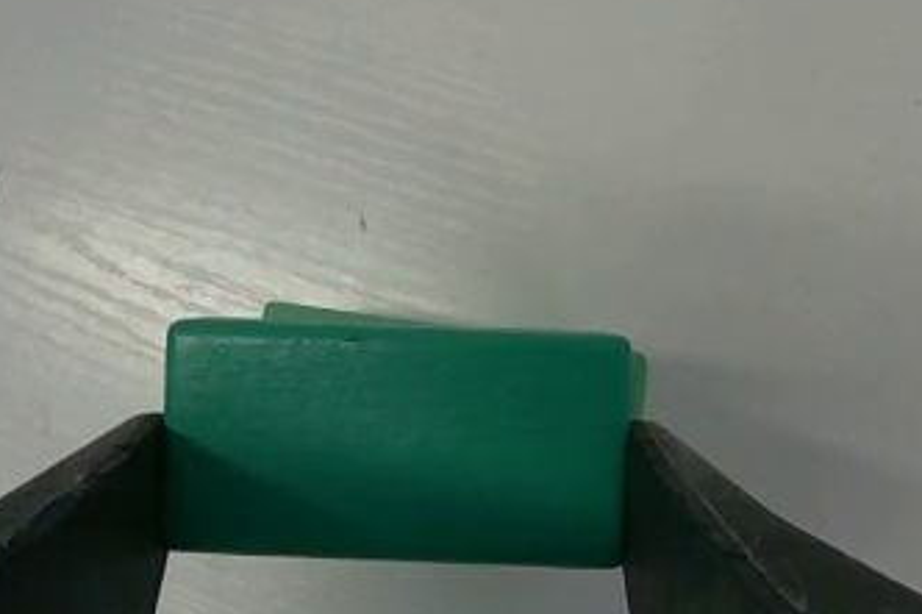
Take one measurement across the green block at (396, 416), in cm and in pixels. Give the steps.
True size ≈ 2.9 cm
Edges: (390, 556), (401, 326)
Size in the image = sqrt((401 - 390)^2 + (556 - 326)^2) = 230 px
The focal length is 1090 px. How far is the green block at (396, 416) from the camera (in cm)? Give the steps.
Depth = focal length * true size / size in the image = 1090 * 2.9 / 230 = 13.7 cm
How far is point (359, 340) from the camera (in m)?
0.140
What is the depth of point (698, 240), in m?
0.220
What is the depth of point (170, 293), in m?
0.227
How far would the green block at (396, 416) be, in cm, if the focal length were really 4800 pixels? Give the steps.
Depth = focal length * true size / size in the image = 4800 * 2.9 / 230 = 60.5 cm
